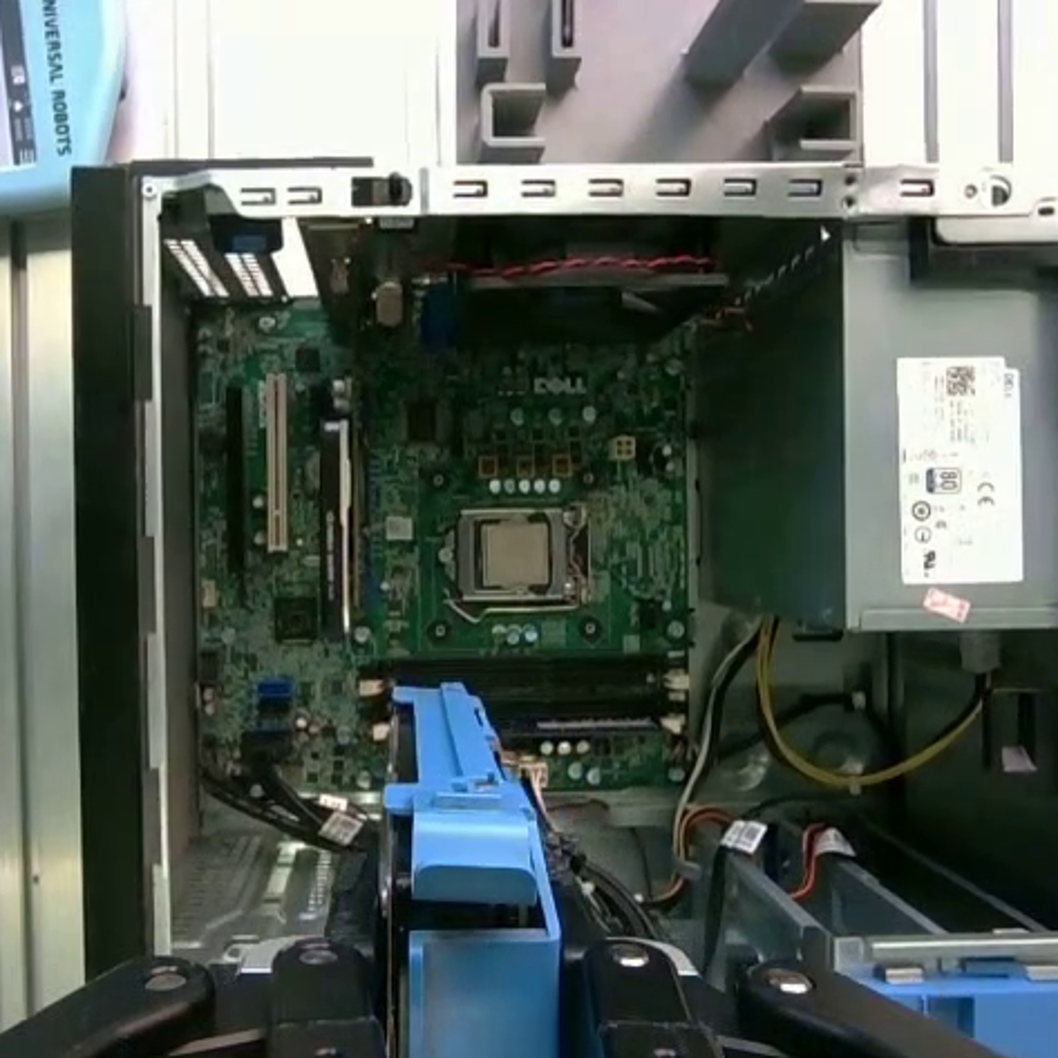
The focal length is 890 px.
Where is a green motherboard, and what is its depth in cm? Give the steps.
Pixel: (419, 515)
Edge pixels: (200, 545), (687, 545)
Size in the image = 687 - 200 = 487 px
True size ≈ 24.3 cm
Depth = focal length · true size / size in the image = 890 · 24.3 / 487 = 44.4 cm
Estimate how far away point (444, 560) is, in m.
0.438
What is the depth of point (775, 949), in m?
0.342
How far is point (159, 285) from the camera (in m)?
0.291
